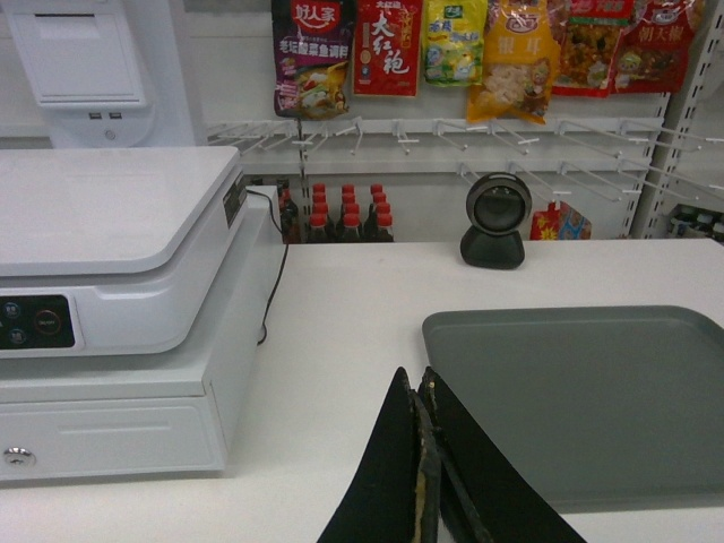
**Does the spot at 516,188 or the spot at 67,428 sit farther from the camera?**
the spot at 516,188

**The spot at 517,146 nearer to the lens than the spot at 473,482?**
nope

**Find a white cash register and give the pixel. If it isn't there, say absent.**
114,307

